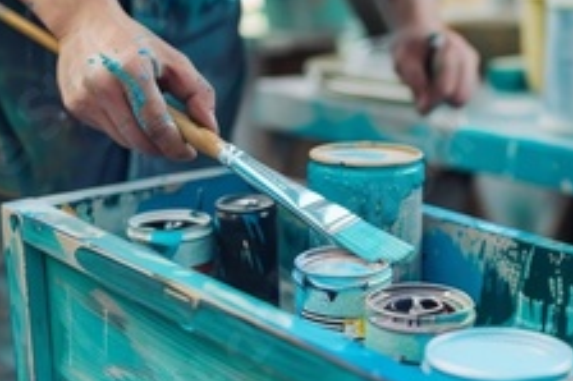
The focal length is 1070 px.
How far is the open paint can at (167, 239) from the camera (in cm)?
77.1
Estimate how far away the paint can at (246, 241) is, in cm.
79.7
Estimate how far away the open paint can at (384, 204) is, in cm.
75.0
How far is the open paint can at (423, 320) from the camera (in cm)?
62.8
